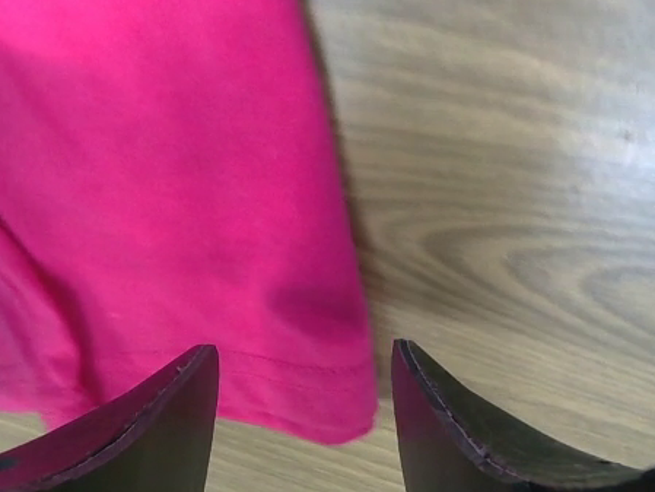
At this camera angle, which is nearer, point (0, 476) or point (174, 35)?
point (0, 476)

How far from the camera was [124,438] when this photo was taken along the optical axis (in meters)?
0.083

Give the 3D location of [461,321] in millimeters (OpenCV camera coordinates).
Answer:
(38, 21, 161)

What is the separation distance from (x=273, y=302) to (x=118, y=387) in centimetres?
8.2

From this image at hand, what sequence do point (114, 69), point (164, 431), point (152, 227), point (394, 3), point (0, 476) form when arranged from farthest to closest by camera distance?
1. point (152, 227)
2. point (114, 69)
3. point (394, 3)
4. point (164, 431)
5. point (0, 476)

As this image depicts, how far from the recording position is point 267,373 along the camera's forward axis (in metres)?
0.185

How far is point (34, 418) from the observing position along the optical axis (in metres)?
0.253

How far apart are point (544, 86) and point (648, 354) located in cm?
7.7

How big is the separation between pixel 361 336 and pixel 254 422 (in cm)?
6.1

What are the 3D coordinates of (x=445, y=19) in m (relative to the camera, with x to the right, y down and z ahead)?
(0.025, -0.047, 0.124)

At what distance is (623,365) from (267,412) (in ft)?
0.365

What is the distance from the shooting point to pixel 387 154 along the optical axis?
143mm

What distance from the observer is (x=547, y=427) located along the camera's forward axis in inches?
6.74

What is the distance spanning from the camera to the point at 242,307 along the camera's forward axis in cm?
17.5

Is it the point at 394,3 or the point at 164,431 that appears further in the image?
the point at 394,3

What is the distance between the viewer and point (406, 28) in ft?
0.417

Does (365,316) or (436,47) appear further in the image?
(365,316)

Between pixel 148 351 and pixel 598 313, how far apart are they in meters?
0.143

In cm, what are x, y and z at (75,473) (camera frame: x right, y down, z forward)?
(-3.0, 2.7, 6.7)

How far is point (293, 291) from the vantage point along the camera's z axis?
0.165 m

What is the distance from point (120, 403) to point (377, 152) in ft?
0.271

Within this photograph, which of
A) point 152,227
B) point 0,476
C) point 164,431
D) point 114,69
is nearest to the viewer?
point 0,476

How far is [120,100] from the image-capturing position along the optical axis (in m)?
0.151
